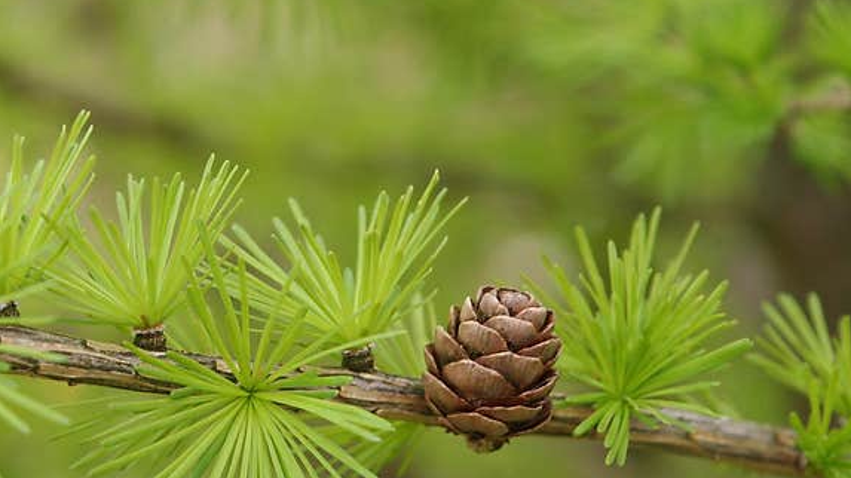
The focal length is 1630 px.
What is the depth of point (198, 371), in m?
0.24
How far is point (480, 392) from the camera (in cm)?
23.9
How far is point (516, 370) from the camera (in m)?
0.24
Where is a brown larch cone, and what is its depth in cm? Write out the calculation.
Pixel: (493, 367)
Opposite edges: (473, 447), (511, 288)
Span in pixels = sqrt((511 - 473)^2 + (447 - 288)^2) = 163 px
Real span: about 2.4 cm
Depth = focal length * real span / span in pixels = 1630 * 2.4 / 163 = 24.0 cm
